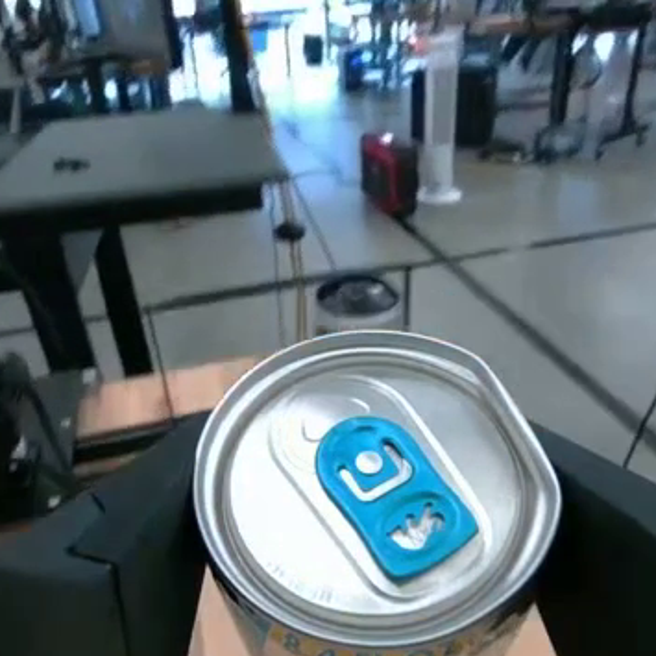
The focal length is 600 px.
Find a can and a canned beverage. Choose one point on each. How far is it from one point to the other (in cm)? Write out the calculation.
Can: pixel (359, 302), depth ≈ 37.3 cm
Canned beverage: pixel (376, 483), depth ≈ 8.3 cm
Gap in the image plane ≈ 4.7 cm
Depth gap = 37.3 - 8.3 = 29.0 cm
Straight-line distance = √(gap in the image plane² + depth gap²) = √(4.7² + 29.0²) = 29.4 cm
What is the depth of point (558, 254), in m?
2.894
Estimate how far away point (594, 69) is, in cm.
454.5
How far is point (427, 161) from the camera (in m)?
3.604
